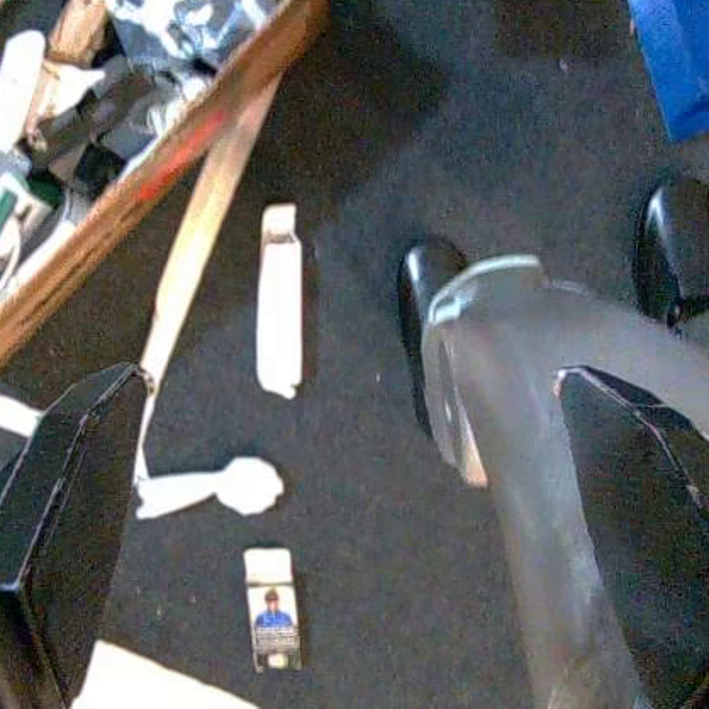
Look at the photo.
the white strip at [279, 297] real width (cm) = 4.3
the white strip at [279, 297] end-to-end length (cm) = 17.5
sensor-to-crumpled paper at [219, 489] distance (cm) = 65.2
